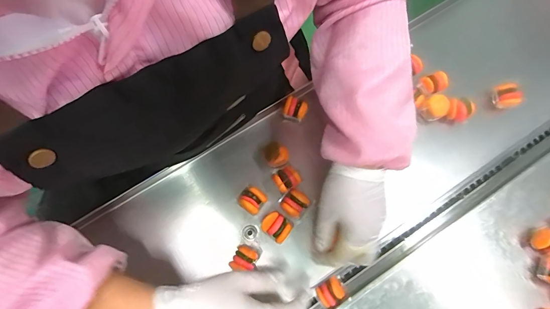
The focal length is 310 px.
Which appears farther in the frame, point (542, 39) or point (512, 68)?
point (512, 68)

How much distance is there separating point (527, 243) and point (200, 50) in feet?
1.497

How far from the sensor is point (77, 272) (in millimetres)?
263

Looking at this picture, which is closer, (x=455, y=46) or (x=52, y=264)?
(x=52, y=264)

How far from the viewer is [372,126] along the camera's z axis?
1.001 feet

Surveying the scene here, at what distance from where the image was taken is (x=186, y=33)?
21.1 cm

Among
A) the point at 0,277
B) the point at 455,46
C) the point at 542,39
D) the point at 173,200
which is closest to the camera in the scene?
the point at 0,277

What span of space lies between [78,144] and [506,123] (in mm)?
1627

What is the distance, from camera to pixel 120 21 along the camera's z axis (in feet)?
0.562

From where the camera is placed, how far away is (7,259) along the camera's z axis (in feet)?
0.864

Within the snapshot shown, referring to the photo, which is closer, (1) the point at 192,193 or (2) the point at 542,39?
(1) the point at 192,193

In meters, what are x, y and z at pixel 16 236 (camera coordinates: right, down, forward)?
(-0.226, 0.072, 0.275)

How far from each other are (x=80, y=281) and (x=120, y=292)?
0.034 m

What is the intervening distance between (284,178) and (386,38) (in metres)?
0.201

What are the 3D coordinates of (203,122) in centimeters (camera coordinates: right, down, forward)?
(-6.8, -3.0, 29.6)

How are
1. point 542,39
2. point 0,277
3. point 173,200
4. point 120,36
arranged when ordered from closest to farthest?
point 120,36 → point 0,277 → point 173,200 → point 542,39

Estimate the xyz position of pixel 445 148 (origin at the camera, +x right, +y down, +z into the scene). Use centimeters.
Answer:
(89.9, -3.0, 165.0)

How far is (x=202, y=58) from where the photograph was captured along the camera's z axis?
229 millimetres

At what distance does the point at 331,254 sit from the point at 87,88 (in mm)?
280

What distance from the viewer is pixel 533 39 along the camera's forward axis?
1.200m

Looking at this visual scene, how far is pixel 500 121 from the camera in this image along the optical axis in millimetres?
1396

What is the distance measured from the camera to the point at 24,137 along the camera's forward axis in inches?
7.82

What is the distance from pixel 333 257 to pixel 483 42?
59.65 inches
